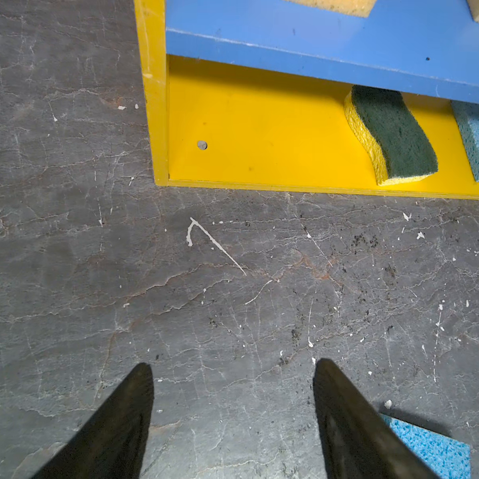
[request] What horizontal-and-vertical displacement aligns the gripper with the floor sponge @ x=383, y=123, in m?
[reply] 0.160 metres to the right, 0.053 metres up
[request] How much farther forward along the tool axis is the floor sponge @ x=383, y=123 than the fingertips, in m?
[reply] 0.244 metres
